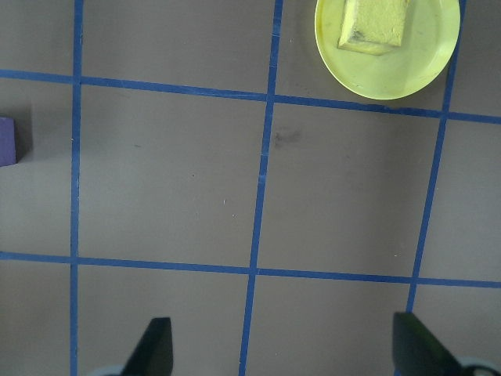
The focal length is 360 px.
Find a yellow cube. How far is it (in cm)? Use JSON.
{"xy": [375, 23], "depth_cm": 39.8}
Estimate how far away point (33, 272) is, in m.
0.490
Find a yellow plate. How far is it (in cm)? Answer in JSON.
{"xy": [427, 55], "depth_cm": 46.7}
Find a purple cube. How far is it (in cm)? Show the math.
Position in the image: (6, 141)
Edge pixels: (8, 117), (8, 165)
Span in the image = 165 - 117 = 48 px
Real span: about 5.9 cm
Distance from the camera = focal length * real span / span in the image = 360 * 5.9 / 48 = 44.2 cm
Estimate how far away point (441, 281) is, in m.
0.531
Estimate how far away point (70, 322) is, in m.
0.506
